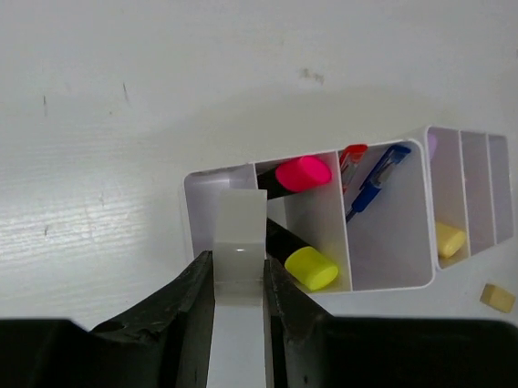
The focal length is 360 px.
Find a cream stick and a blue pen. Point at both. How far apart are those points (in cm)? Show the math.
Cream stick: at (450, 239), depth ≈ 25.4 cm
Blue pen: at (378, 177), depth ≈ 25.0 cm
Difference across the image ≈ 6.9 cm
Depth difference = 25.4 − 25.0 = 0.4 cm
Straight-line distance = √(difference across the image² + depth difference²) = √(6.9² + 0.4²) = 6.9 cm
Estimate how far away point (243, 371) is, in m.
0.335
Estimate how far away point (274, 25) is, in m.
0.337
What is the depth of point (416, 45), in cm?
37.6
